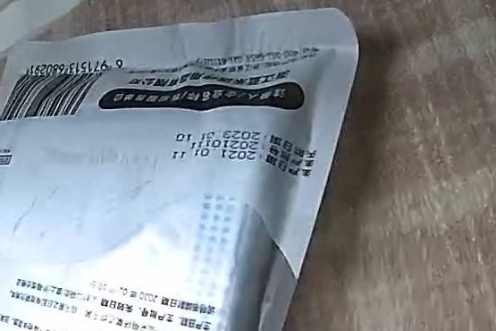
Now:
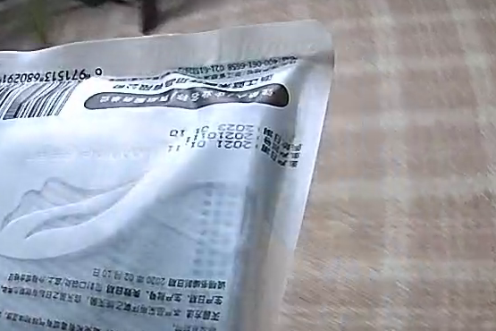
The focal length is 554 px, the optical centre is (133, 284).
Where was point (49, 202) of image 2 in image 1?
moved
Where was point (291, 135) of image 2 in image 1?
moved
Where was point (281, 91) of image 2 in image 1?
moved
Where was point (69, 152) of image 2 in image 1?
moved
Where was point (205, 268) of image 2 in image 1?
moved
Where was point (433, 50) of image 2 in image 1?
out of view
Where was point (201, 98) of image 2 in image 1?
moved
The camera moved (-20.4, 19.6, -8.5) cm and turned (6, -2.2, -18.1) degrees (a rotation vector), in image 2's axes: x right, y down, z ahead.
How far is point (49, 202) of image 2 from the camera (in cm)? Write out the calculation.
In image 1: it moved, so can't triangulate
Depth ≈ 14.1 cm
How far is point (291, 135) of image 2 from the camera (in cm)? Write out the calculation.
In image 1: it moved, so can't triangulate
Depth ≈ 12.4 cm
